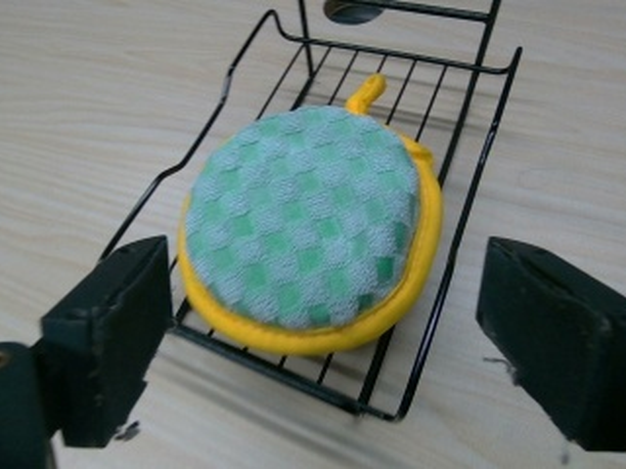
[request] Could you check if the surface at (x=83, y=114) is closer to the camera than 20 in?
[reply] Yes
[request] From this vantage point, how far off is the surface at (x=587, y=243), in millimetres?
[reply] Around 223 mm
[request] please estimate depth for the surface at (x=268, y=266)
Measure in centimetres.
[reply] Around 16.9 cm
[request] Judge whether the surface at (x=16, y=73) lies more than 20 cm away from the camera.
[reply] Yes
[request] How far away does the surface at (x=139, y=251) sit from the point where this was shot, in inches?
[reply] Around 3.3 in
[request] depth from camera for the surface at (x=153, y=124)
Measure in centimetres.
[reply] Around 30.3 cm
